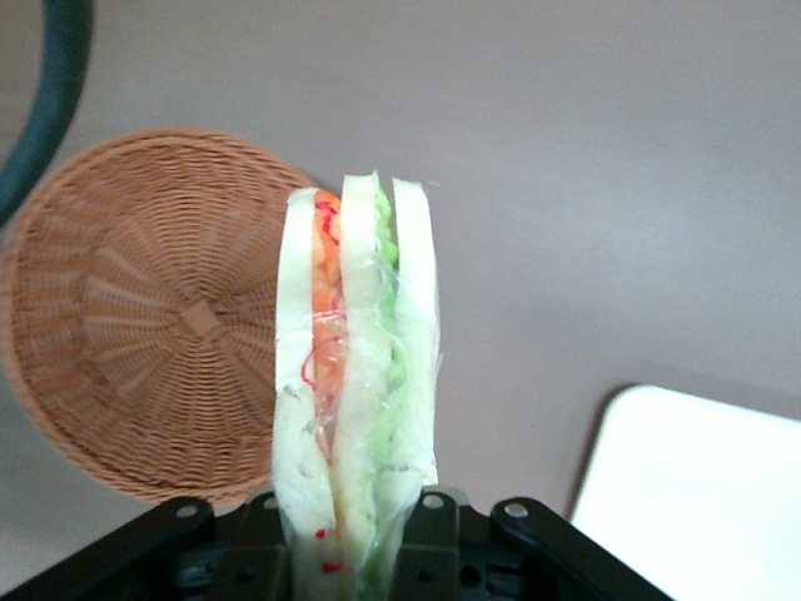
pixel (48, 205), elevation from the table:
5.0 cm
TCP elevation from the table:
25.4 cm
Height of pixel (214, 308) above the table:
1.6 cm
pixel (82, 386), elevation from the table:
2.5 cm
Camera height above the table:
41.0 cm
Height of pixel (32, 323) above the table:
4.0 cm
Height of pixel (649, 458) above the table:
0.0 cm
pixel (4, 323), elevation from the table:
5.5 cm
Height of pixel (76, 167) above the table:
5.3 cm
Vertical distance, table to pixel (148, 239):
1.5 cm
